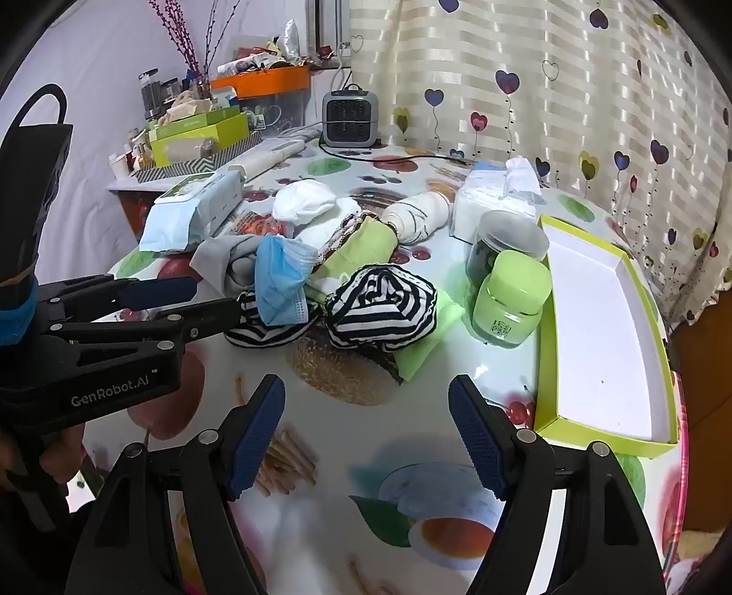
In this picture, how far from the camera is the spot at pixel (448, 420) (centimetres)? 16.9
Estimate how far from the lens the spot at pixel (600, 329) is. I need it in centimetres. 21.3
What distance is the spot at pixel (192, 294) from the camera at (centimetres)? 17.4
The spot at pixel (235, 246) is how far from the spot at pixel (296, 399) (centimetres)? 14.1
What depth does the camera see the spot at pixel (499, 241) at (centimetres)? 20.6
What's the camera's distance to the spot at pixel (296, 399) (centimetres)? 17.9
Between the spot at pixel (444, 430) and the spot at pixel (235, 246), which is nearer the lens? spot at pixel (444, 430)
Next, the distance between the spot at pixel (448, 420) and the spot at pixel (192, 294). I need it in centimetres. 19.7
